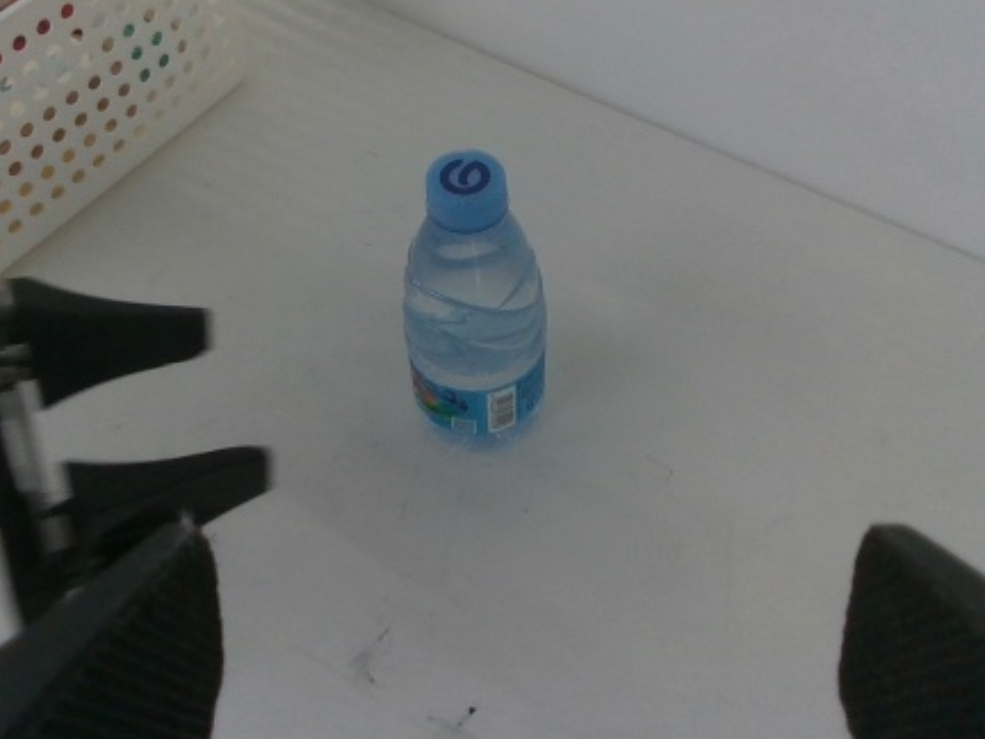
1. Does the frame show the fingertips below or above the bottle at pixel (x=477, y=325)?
Below.
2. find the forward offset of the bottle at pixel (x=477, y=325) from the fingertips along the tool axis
29.8 cm.
